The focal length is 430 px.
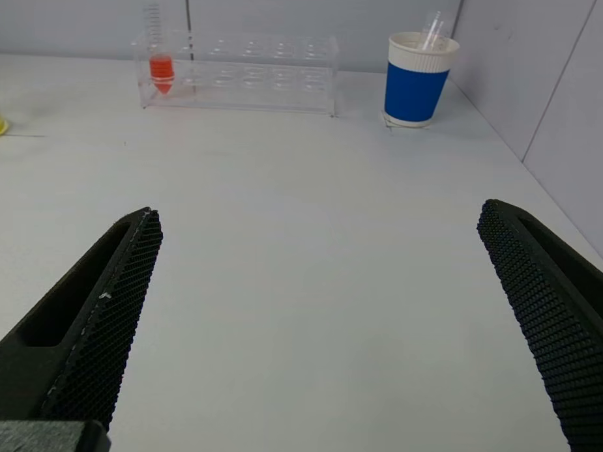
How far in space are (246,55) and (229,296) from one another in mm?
494

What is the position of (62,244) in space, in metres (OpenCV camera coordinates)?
(-0.178, 0.014, 0.309)

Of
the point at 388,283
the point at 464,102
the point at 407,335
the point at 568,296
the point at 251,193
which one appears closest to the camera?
the point at 568,296

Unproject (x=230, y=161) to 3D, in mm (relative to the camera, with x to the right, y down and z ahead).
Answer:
(-71, -64, 421)

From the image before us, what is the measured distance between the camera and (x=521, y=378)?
248 mm

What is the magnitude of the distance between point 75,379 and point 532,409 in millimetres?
241

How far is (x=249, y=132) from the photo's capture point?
0.472 meters

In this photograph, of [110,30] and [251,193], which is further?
[110,30]

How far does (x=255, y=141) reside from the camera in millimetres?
459

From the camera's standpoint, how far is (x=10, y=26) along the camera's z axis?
24.47 inches

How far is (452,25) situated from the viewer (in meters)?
0.646

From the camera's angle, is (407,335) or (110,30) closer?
(407,335)

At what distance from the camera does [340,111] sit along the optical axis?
0.534 m

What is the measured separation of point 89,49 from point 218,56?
0.653ft

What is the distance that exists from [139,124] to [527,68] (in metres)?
0.427

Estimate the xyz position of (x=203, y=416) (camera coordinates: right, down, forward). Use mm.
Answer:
(-51, 98, 215)

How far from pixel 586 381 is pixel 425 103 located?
1.486 ft

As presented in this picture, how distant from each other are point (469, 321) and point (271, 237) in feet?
0.503

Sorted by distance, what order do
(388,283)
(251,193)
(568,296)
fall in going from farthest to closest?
(251,193) > (388,283) > (568,296)

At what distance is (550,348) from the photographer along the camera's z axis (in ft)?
0.301

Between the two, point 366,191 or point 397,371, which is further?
point 366,191

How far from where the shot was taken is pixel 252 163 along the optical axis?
1.381 feet

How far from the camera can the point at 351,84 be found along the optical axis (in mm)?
614
